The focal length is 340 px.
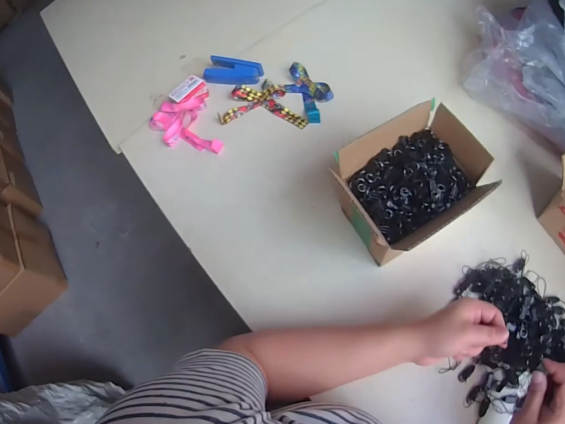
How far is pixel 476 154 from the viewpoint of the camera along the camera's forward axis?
13.89 inches

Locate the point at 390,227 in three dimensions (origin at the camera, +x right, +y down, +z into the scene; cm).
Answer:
(12.2, 1.8, 37.3)

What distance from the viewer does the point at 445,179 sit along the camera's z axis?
37.2 cm

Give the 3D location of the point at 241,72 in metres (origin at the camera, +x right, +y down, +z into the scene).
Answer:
(-0.076, -0.269, 0.617)

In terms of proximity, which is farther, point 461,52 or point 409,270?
point 461,52

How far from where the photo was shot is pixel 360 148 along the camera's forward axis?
1.352ft

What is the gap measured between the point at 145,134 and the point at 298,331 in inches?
18.70

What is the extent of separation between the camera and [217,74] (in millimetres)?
625

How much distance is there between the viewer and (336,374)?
34.9 cm

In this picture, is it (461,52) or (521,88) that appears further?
(461,52)

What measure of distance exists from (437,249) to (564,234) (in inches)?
8.18

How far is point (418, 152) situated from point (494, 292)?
0.707ft

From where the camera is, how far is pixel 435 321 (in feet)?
1.042

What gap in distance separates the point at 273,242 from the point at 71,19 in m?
1.159

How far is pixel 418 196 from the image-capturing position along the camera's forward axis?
0.367 metres

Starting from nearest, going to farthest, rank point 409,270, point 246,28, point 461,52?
point 409,270
point 461,52
point 246,28

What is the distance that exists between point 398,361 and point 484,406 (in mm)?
161

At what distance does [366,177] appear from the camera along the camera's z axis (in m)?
0.398

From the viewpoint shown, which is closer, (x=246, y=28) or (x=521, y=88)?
(x=521, y=88)

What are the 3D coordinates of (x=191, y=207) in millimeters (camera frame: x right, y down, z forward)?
(-147, -7, 539)

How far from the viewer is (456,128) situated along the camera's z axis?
0.366 m

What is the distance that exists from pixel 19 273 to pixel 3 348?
53.5cm

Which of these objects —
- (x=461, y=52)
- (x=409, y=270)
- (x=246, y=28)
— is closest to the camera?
(x=409, y=270)
